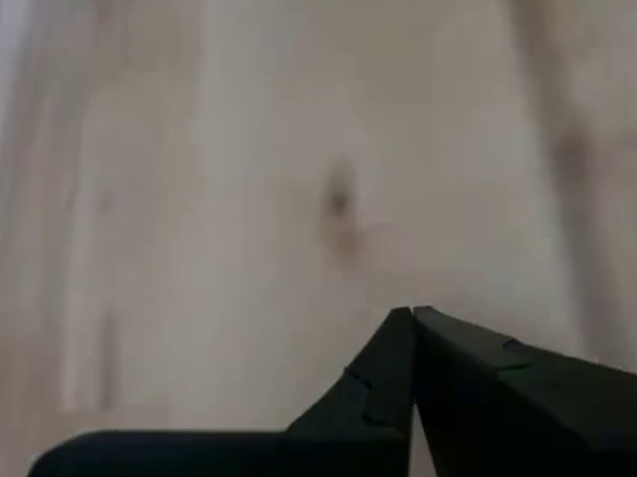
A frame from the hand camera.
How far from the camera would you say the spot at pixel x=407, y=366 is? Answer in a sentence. Measured from the camera, the spot at pixel x=407, y=366 is 3.0 inches away.
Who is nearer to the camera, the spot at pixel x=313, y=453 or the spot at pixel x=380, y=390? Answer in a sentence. Measured from the camera, the closer of the spot at pixel x=313, y=453 and the spot at pixel x=380, y=390 is the spot at pixel x=313, y=453.
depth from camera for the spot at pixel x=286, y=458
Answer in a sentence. The depth of the spot at pixel x=286, y=458 is 1.4 inches.
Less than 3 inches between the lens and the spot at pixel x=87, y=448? yes
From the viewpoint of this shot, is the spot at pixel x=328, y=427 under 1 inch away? no
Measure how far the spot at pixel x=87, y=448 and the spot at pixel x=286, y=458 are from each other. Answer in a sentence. The estimated distance from the spot at pixel x=286, y=458 to the spot at pixel x=87, y=448 is 0.6 inches.
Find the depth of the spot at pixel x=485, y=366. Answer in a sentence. The camera sees the spot at pixel x=485, y=366 at a depth of 2.7 inches.
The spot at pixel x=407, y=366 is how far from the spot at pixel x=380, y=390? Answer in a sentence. The segment joining the spot at pixel x=380, y=390 and the spot at pixel x=407, y=366 has a length of 0.4 inches.
